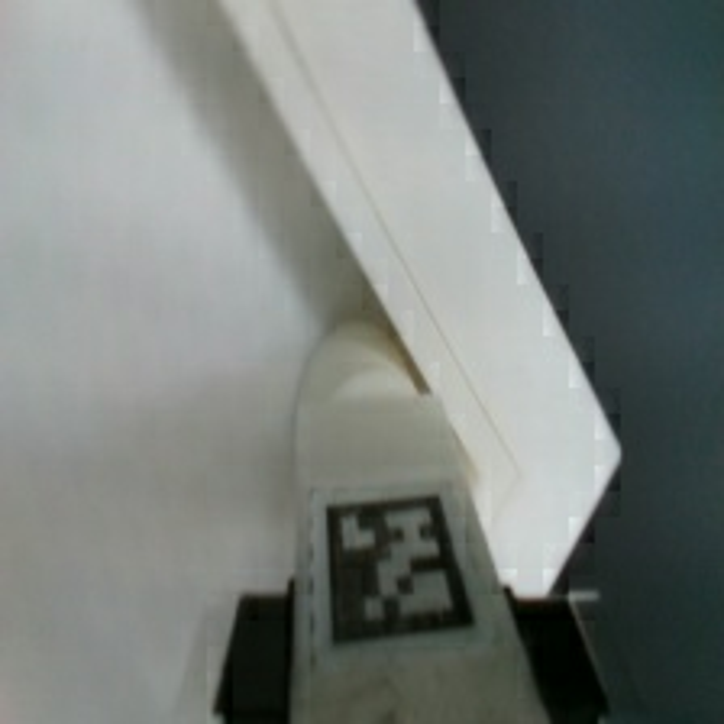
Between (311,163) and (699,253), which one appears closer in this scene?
(311,163)

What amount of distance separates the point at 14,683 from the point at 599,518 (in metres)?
0.168

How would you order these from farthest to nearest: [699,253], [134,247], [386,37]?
[699,253] > [134,247] > [386,37]

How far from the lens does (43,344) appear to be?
12.0 centimetres

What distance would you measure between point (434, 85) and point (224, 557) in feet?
0.285

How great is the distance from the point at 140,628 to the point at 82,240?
58mm

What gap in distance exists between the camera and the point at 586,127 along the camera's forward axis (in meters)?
0.142

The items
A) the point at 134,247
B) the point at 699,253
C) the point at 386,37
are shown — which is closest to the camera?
the point at 386,37

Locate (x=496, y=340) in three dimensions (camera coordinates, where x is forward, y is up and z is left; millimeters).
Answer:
(116, 2, -29)

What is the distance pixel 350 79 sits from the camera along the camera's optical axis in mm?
101

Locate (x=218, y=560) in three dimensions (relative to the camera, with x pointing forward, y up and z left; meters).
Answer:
(0.137, -0.031, 0.040)

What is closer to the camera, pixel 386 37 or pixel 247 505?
pixel 386 37

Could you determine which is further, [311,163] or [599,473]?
[599,473]

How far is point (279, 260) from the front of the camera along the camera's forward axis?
0.420 feet

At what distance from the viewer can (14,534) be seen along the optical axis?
125 mm

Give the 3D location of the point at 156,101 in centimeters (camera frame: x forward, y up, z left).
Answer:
(11.7, 3.3, 4.8)

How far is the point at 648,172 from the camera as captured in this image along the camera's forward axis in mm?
148

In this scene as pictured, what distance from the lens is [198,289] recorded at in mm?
125

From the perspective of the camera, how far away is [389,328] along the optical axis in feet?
0.436

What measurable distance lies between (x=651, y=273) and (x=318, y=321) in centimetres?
10.0

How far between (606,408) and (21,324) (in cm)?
15.9

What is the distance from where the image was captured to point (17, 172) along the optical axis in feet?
0.373

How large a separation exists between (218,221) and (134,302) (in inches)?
0.89
